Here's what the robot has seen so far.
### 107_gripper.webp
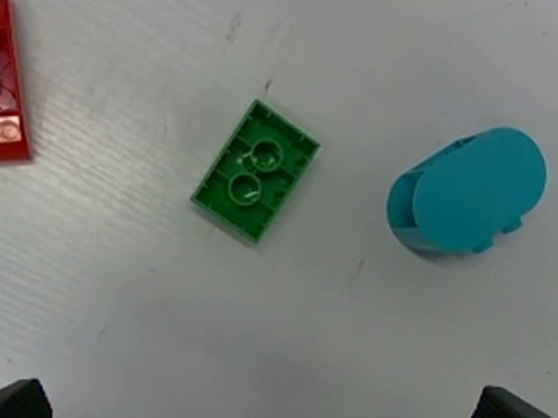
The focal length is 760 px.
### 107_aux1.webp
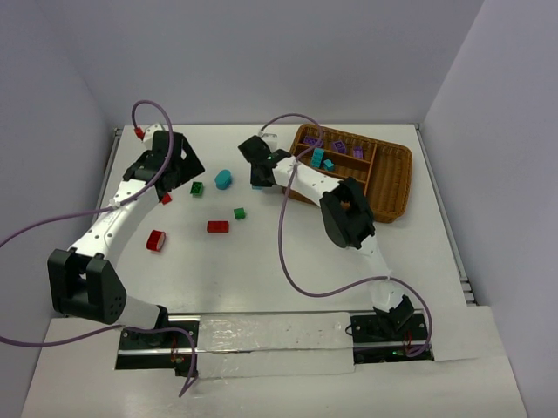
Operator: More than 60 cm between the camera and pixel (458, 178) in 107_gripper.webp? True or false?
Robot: false
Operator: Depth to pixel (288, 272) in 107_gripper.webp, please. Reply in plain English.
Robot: I'd estimate 32.2 cm.
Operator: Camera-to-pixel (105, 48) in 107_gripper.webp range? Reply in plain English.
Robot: Pixel (105, 48) in 107_gripper.webp sits about 31.1 cm away.
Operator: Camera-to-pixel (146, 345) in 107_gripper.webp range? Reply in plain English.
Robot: Its depth is about 30.8 cm.
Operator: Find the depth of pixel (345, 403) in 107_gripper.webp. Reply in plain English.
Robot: Around 32.5 cm.
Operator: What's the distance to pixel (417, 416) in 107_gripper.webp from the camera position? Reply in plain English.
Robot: I'd say 33.1 cm.
